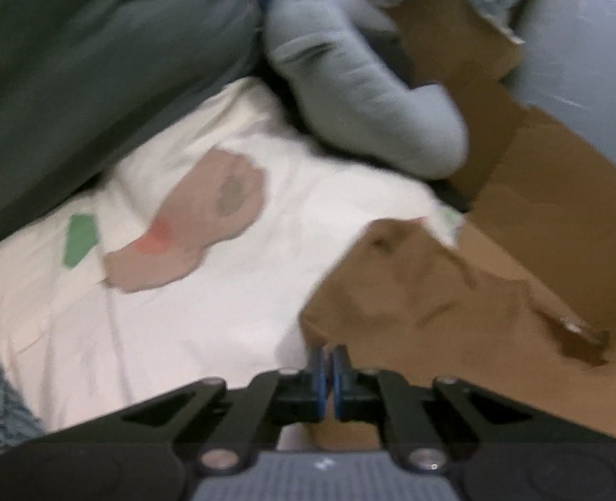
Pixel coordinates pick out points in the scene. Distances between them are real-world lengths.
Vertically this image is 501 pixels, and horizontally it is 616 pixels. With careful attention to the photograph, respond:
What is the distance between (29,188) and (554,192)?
1.836 ft

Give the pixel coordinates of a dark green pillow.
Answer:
(65, 54)

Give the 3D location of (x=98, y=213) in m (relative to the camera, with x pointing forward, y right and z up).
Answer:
(0.261, -0.177, 0.031)

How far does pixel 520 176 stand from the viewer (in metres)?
0.386

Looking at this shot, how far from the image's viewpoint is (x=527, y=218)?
40.9 centimetres

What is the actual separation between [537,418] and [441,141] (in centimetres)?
34.0

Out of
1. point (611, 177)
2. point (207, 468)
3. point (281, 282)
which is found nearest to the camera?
point (207, 468)

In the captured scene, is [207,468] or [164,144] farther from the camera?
[164,144]

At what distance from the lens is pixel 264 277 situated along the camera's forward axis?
247 millimetres

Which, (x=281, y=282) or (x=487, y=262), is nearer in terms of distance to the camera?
(x=281, y=282)

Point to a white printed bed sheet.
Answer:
(175, 317)

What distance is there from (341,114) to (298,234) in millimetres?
147

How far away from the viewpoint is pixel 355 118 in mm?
337

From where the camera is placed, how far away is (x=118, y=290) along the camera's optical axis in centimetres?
21.9

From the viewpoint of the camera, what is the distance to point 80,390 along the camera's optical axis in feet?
0.530

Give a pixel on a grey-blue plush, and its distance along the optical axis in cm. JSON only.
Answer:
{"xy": [366, 102], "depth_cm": 32.5}

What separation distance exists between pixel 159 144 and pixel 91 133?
2.61 inches

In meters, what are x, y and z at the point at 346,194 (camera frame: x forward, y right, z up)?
(0.299, 0.032, 0.048)

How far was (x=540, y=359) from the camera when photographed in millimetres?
289

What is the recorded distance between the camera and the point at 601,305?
39.3 cm
